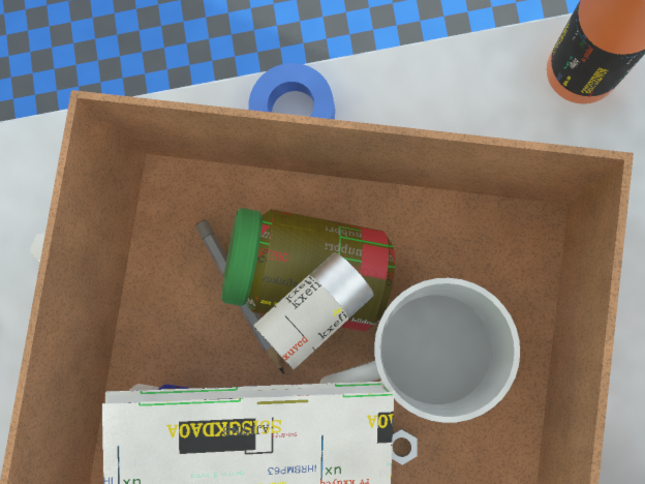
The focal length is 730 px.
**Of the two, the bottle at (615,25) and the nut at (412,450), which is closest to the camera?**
bottle

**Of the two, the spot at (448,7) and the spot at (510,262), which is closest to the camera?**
spot at (510,262)

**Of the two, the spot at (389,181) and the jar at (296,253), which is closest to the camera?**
jar at (296,253)

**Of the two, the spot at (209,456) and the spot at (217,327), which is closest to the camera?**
spot at (209,456)

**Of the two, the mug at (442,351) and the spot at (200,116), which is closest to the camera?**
spot at (200,116)

